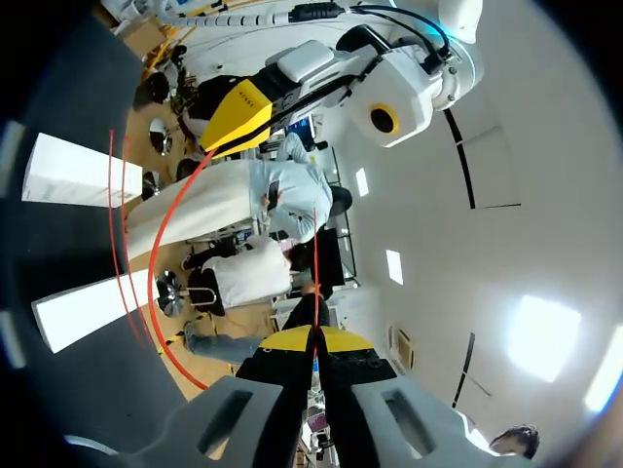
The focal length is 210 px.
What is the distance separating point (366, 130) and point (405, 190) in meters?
2.861

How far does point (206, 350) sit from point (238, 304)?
482mm

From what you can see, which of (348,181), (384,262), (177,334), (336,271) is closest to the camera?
(177,334)

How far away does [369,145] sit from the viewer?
3.647 metres

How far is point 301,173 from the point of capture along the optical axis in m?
0.907

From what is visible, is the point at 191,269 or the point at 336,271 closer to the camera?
the point at 191,269

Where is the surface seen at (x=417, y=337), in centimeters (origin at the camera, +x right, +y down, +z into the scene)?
(163.7, 161.9, 278.1)

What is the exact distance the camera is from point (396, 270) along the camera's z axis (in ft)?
11.335

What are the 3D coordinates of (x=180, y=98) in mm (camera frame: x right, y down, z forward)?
(-1469, -1502, 1459)

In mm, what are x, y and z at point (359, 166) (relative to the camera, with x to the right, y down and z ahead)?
(991, -1665, 4473)

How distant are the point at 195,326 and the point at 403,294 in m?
3.162

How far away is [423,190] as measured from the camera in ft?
7.245

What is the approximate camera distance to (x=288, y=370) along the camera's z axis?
0.061 m

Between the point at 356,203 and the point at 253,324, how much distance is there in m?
3.835

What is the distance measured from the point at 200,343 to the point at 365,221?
14.205 ft

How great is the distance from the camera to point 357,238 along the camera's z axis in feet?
18.639

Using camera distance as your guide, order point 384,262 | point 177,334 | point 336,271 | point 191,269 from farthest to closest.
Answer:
point 384,262 > point 336,271 > point 191,269 > point 177,334

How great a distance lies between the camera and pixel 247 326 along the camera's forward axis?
110.29 inches

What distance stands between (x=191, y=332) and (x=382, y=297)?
13.219ft

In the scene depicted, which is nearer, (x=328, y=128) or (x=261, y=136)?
(x=261, y=136)

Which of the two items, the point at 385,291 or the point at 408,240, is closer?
the point at 408,240

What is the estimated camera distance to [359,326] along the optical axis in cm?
447.5

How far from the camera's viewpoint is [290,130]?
216.3 cm
